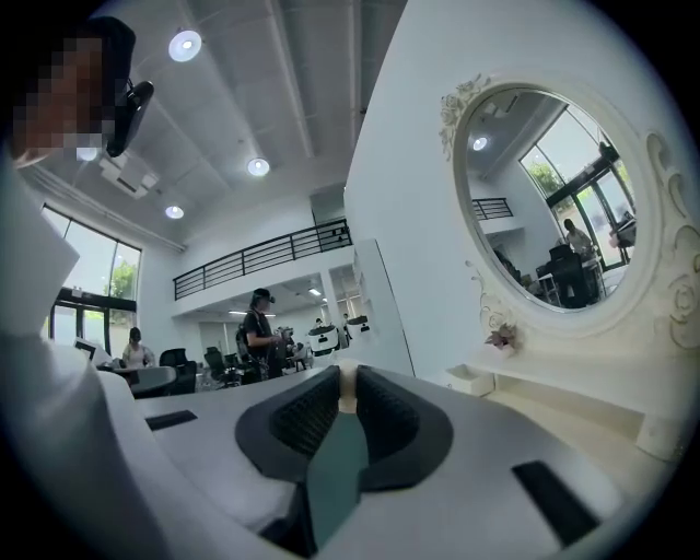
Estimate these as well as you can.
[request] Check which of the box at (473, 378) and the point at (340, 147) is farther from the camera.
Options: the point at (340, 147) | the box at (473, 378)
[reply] the point at (340, 147)
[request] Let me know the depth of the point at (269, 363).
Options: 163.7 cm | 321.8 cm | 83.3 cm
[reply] 163.7 cm
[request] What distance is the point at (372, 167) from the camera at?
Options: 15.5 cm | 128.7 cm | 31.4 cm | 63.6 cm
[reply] 128.7 cm
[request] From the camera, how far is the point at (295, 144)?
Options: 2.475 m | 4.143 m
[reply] 4.143 m
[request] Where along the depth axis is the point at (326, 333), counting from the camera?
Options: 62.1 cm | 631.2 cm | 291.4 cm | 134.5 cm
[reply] 291.4 cm
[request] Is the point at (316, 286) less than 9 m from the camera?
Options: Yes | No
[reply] Yes
